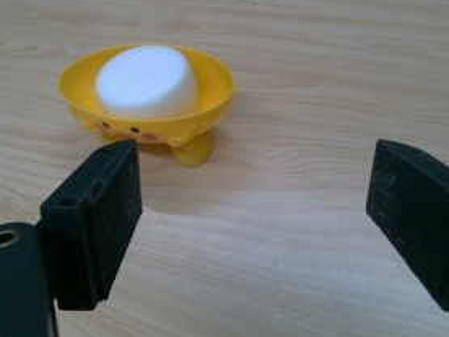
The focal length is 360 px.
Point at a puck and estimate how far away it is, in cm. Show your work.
Location: (147, 80)
Edge pixels: (95, 83), (196, 83)
Apparent size = 196 - 95 = 101 px
True size ≈ 6.5 cm
Depth = focal length × true size / apparent size = 360 × 6.5 / 101 = 23.2 cm
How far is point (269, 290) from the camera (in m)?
0.196
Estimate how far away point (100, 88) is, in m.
0.225
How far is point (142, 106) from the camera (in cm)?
21.3
